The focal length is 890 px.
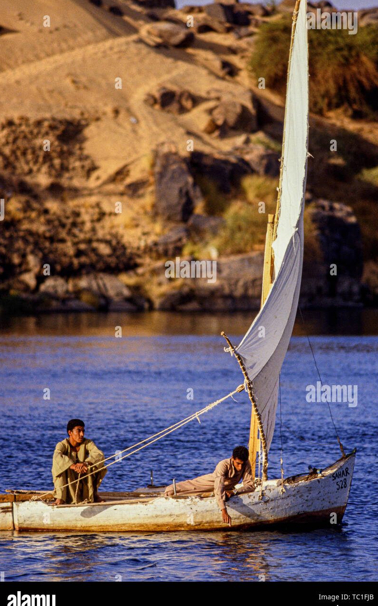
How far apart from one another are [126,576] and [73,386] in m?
16.7

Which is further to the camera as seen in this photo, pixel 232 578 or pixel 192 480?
pixel 192 480

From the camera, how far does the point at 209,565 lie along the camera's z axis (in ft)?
38.8

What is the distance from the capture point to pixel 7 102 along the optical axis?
6691 cm

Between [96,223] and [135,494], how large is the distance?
46803 mm

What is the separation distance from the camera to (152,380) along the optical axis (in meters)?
28.8

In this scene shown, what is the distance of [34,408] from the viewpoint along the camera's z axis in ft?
79.0

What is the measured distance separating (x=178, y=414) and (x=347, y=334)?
19.0 m

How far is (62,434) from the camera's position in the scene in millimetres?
20871

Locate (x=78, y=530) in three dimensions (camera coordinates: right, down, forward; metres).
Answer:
(-1.63, 3.35, 13.16)

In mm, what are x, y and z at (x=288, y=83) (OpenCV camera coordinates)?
(1680, -3711, 15009)

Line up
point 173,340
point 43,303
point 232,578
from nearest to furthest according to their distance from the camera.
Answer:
1. point 232,578
2. point 173,340
3. point 43,303

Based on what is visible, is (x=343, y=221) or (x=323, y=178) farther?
(x=323, y=178)

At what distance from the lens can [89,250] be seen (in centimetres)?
5604

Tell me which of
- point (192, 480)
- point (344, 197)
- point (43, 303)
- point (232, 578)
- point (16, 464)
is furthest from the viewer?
point (344, 197)

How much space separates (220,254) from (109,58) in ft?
103

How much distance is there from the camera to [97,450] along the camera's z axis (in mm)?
12895

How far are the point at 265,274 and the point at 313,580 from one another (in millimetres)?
5028

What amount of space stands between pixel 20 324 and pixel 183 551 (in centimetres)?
3333

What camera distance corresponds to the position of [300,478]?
43.9 ft

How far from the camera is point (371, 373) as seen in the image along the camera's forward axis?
30552 millimetres

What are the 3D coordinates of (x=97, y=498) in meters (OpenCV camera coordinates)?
(-1.36, 2.90, 13.27)

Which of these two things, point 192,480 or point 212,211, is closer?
point 192,480
